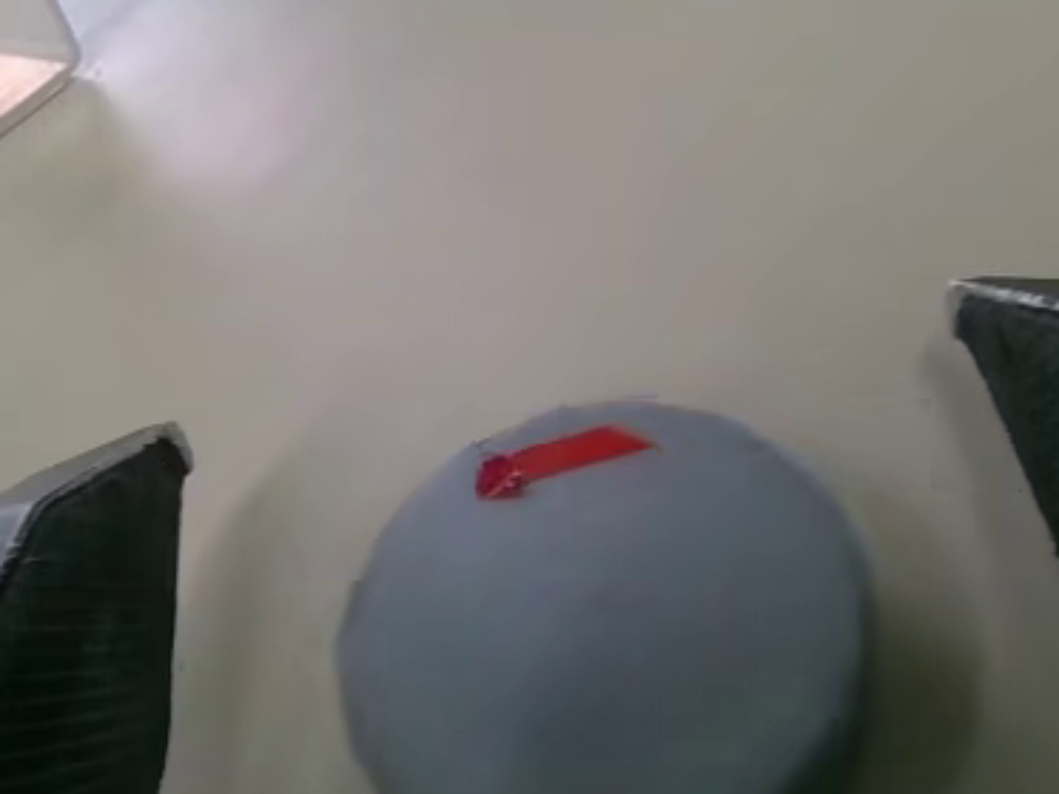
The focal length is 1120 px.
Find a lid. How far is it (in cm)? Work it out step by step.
Position in the image: (607, 633)
Edges: (342, 685), (870, 600)
Apparent size = √((870 − 342)² + (685 − 600)²) = 535 px
True size ≈ 4.3 cm
Depth = focal length × true size / apparent size = 1120 × 4.3 / 535 = 9.0 cm
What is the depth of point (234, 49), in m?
0.224
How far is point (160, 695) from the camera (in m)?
0.084
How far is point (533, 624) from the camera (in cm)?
8.7
